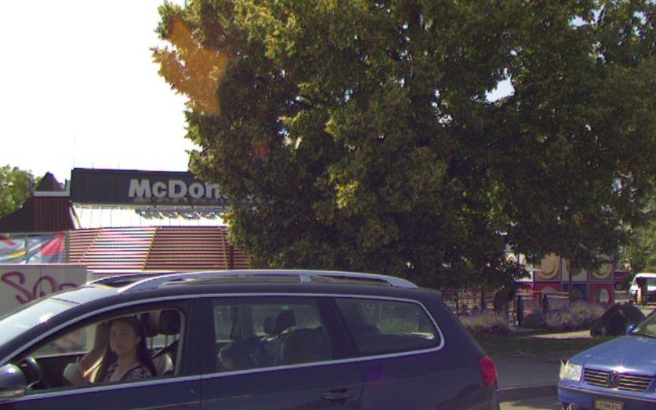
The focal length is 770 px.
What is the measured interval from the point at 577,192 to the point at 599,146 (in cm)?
113

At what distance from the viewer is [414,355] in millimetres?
4423

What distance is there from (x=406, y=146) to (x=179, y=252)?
10.9 metres

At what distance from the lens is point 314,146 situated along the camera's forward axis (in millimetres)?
13536

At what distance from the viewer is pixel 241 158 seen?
14.1 metres

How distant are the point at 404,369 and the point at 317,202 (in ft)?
29.0

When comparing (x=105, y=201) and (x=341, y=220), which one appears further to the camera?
(x=105, y=201)

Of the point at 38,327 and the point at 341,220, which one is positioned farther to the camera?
the point at 341,220

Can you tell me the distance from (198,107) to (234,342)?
10.9 m

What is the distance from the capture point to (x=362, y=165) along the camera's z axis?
1260cm

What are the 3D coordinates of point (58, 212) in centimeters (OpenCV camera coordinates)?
(-977, 29, 2785)

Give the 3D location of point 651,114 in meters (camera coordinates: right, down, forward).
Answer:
(5.12, -1.38, 12.45)

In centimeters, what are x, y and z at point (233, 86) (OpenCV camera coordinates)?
(-175, -211, 1446)

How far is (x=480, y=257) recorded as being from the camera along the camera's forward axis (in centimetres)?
1785

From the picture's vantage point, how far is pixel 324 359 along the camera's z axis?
419cm

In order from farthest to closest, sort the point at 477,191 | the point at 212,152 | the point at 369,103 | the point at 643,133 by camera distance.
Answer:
the point at 477,191 → the point at 212,152 → the point at 643,133 → the point at 369,103

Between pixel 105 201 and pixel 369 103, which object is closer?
pixel 369 103

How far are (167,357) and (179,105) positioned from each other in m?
13.9

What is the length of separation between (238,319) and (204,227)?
18250 mm

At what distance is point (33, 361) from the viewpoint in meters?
4.74

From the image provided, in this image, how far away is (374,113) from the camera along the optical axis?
1213cm

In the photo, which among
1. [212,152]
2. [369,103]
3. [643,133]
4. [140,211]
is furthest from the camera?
[140,211]

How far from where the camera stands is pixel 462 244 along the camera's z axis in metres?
14.4
